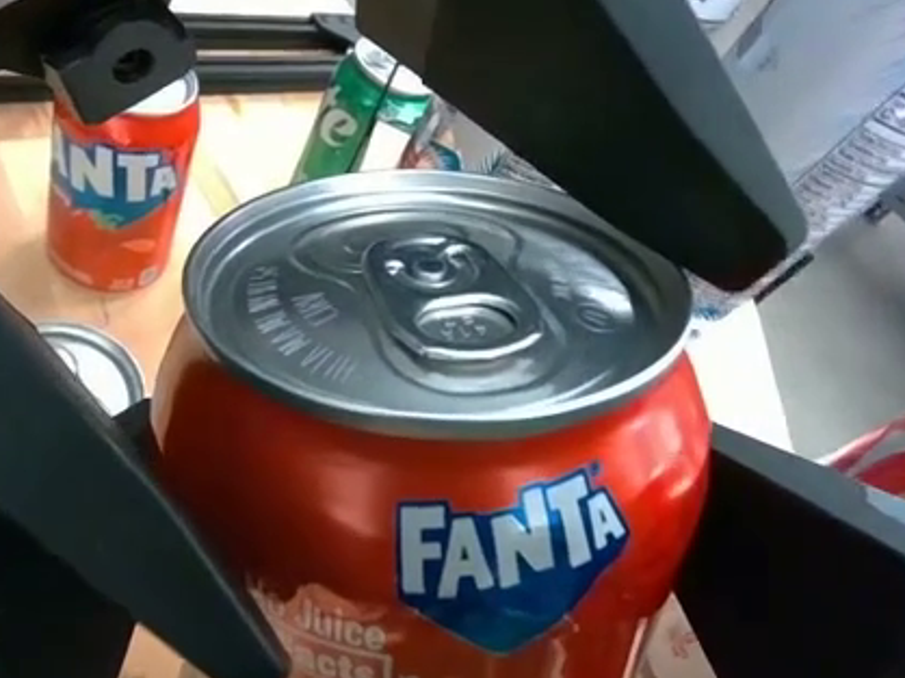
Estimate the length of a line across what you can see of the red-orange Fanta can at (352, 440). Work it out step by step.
Physical size ~ 5.8 cm
Edges: (159, 440), (706, 440)
Size in pixels = 706 - 159 = 547 px
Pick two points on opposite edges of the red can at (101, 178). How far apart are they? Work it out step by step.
Physical size ~ 6.1 cm
Edges: (52, 175), (184, 183)
Size in pixels = sqrt((184 - 52)**2 + (183 - 175)**2) = 132 px
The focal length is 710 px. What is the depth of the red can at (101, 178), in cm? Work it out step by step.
Depth = focal length * physical size / size in pixels = 710 * 6.1 / 132 = 32.8 cm
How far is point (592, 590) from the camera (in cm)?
6.6
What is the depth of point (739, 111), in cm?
6.8
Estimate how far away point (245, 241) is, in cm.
8.2
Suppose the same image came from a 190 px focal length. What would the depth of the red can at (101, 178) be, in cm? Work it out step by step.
Depth = focal length * physical size / size in pixels = 190 * 6.1 / 132 = 8.8 cm
